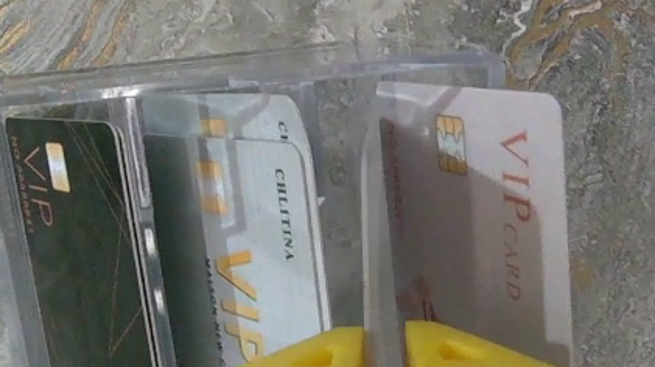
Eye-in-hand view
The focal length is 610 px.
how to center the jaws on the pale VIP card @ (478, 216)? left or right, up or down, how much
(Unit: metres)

Right: 0.017m, then up: 0.012m

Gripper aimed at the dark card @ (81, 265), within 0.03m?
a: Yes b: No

b

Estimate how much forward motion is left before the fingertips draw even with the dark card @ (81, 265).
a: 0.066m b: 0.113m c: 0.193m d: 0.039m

d

